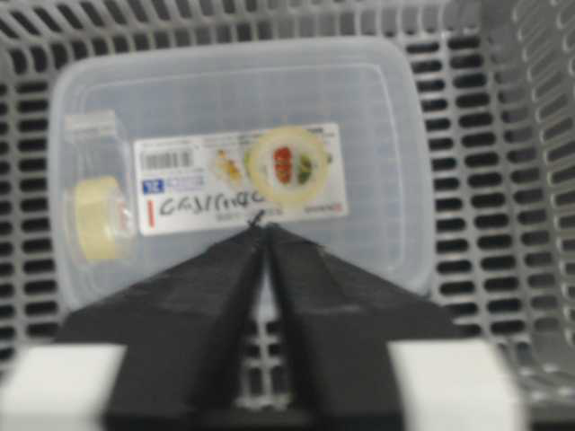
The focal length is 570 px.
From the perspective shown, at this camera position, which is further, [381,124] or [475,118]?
[475,118]

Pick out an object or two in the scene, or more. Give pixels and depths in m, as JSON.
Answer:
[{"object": "basket", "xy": [503, 180], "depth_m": 0.389}, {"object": "tape", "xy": [97, 218], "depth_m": 0.279}, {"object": "box", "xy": [376, 134], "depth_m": 0.319}]

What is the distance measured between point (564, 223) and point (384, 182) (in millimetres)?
131

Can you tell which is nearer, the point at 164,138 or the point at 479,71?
the point at 164,138

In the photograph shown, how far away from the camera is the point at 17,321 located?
0.33m

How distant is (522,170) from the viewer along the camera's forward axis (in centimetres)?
39.0

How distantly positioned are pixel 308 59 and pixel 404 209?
10.1 centimetres

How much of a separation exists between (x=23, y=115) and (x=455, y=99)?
287 millimetres

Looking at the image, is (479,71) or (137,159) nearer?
(137,159)

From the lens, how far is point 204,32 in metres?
0.36

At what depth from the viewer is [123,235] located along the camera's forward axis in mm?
291

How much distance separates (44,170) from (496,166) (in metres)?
0.30

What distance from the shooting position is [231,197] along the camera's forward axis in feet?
1.03

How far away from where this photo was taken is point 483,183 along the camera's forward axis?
39.4 cm

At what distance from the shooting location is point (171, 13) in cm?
34.5

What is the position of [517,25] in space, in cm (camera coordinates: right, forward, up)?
(15.3, 36.0, 11.8)

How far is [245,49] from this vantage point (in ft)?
1.08

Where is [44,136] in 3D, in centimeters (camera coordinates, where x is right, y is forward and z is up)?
(-14.4, 35.4, 4.6)
